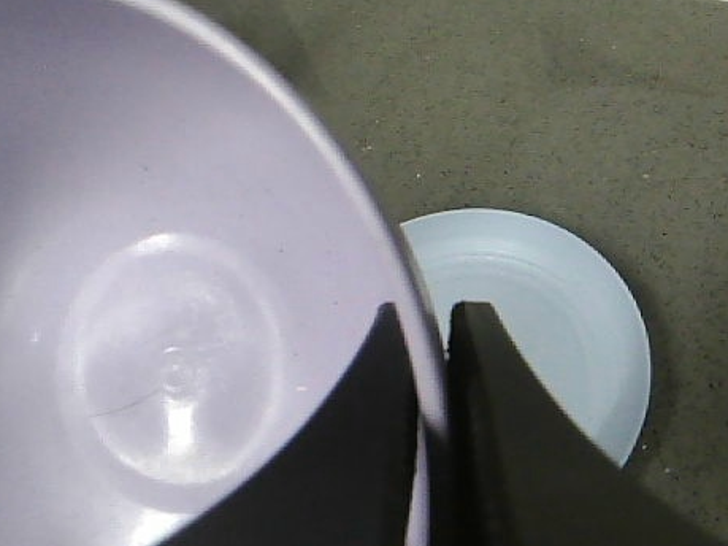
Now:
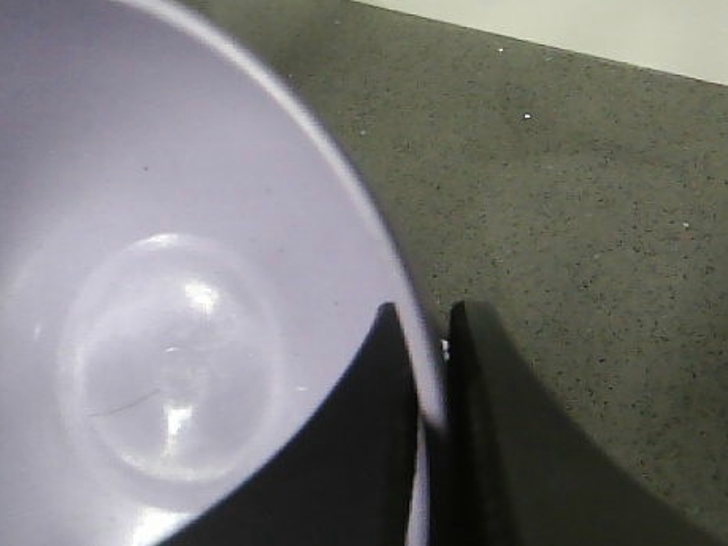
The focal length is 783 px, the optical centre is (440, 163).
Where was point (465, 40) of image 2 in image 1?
out of view
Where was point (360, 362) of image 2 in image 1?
on the gripper
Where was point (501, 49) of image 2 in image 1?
out of view
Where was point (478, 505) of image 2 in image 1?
on the gripper
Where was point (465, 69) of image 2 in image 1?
[518, 2]
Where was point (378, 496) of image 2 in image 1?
on the gripper
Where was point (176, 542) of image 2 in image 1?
on the gripper
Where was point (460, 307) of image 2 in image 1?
on the gripper
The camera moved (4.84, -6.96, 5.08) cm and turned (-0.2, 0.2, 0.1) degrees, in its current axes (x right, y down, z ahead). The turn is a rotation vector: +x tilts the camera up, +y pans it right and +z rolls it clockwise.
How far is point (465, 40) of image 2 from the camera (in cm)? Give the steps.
Match in image 1: out of view, so can't triangulate
Depth ≈ 69.7 cm
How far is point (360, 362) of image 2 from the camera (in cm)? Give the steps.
Match in image 1: it moves with the camera, so can't triangulate
Depth ≈ 9.6 cm
